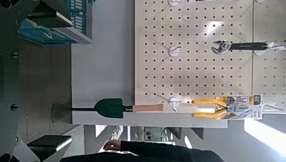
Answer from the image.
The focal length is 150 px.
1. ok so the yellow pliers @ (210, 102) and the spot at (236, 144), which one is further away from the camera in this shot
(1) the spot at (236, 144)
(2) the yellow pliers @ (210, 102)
1
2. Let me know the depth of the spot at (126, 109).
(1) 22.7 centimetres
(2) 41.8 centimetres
2
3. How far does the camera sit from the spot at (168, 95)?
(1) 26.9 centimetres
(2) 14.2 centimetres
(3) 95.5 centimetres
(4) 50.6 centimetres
4
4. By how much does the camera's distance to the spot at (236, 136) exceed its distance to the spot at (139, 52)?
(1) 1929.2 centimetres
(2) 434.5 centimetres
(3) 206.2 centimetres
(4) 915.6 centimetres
3
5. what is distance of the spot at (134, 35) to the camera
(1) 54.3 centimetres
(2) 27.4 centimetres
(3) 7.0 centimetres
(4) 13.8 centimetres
1
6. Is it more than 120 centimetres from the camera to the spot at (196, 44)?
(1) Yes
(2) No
2
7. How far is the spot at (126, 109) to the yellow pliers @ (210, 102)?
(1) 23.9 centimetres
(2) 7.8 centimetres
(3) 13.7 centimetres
1
